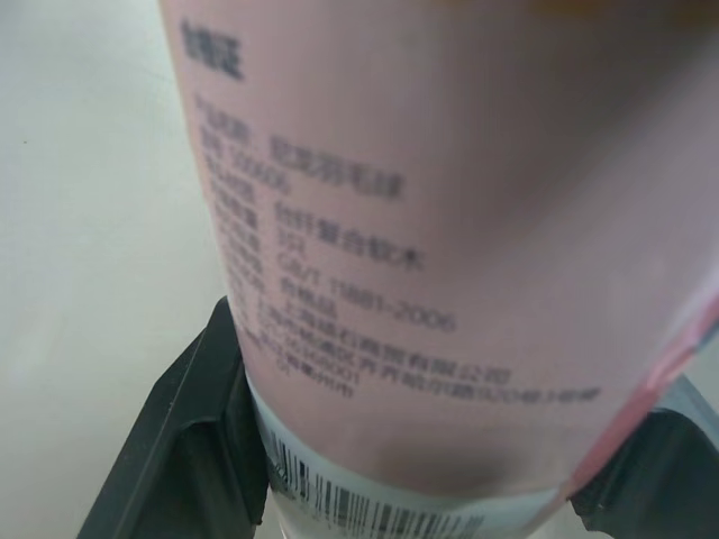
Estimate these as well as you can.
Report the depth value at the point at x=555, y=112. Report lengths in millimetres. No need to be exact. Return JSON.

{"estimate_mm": 38}

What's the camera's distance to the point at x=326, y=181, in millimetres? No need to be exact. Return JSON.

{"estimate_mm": 45}

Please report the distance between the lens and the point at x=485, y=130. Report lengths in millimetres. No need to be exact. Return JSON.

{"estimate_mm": 39}

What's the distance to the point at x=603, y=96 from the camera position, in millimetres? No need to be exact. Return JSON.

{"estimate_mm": 37}

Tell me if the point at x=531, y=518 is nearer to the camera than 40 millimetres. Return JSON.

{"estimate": false}

